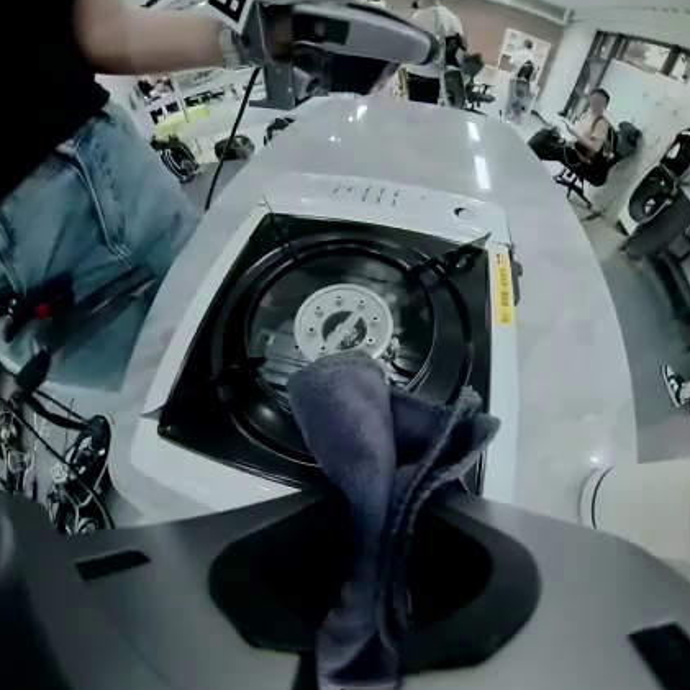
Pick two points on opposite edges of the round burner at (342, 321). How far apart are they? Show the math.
Actual size ≈ 5.7 cm
Endpoints: (295, 325), (391, 317)
Size in pixels = √((391 − 295)² + (325 − 317)²) = 96 px
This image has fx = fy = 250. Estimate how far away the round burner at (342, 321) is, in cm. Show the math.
Depth = focal length × actual size ÷ size in pixels = 250 × 5.7 ÷ 96 = 14.8 cm
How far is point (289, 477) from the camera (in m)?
0.121
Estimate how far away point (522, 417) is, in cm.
23.4
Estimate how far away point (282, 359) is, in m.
0.139
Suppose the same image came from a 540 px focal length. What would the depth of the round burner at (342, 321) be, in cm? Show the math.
Depth = focal length × actual size ÷ size in pixels = 540 × 5.7 ÷ 96 = 32.1 cm
